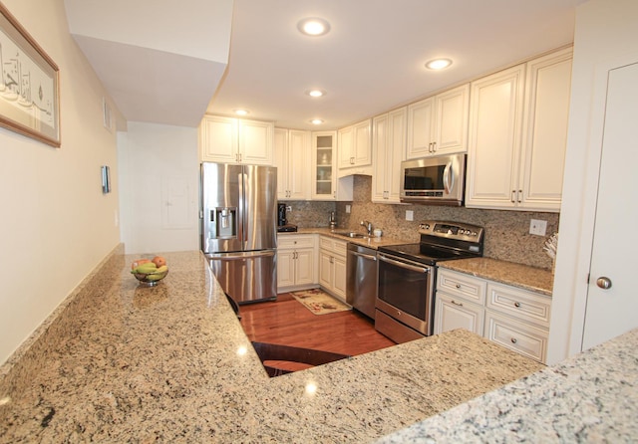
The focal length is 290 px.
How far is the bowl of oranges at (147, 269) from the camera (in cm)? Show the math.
Edges: (130, 271), (168, 270)
True size ≈ 20.0 cm
Size in pixels = √((168 − 130)² + (271 − 270)²) = 38 px
Depth = focal length × true size ÷ size in pixels = 290 × 20.0 ÷ 38 = 152.6 cm
